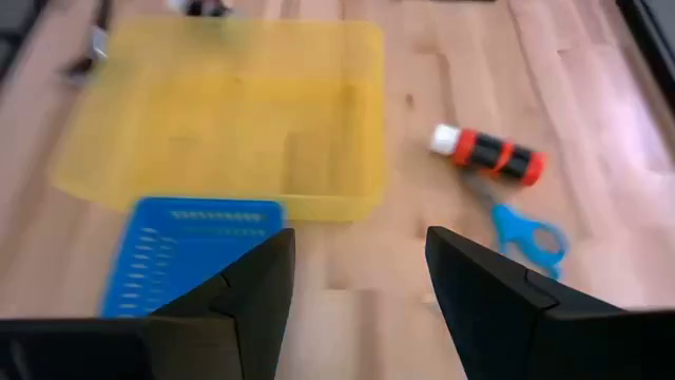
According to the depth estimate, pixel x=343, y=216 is 30cm from the camera.
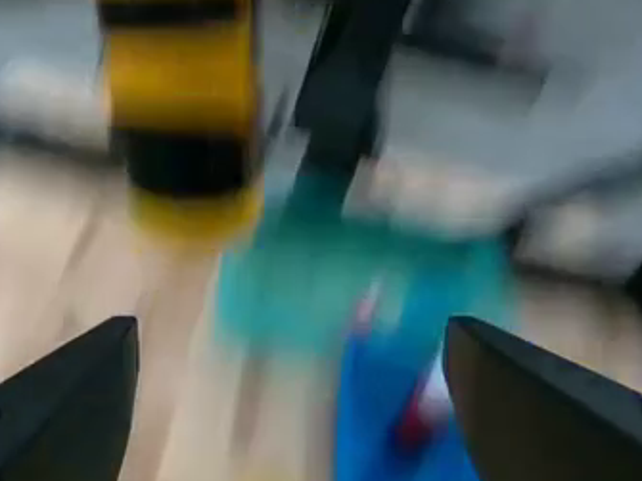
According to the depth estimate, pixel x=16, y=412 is 7cm from the camera.
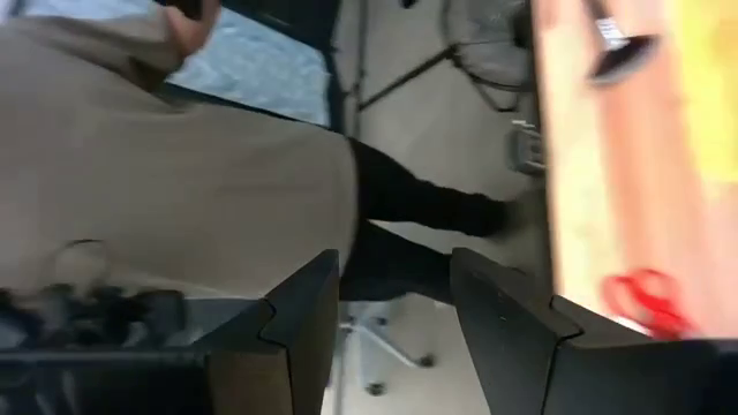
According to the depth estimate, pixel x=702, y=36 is 37cm from the camera.
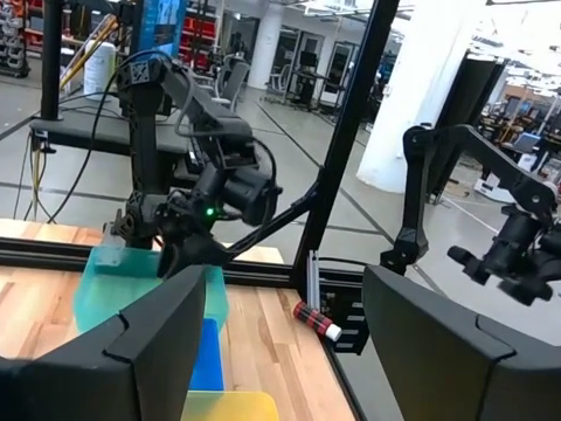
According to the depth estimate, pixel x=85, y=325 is 60cm from the camera.
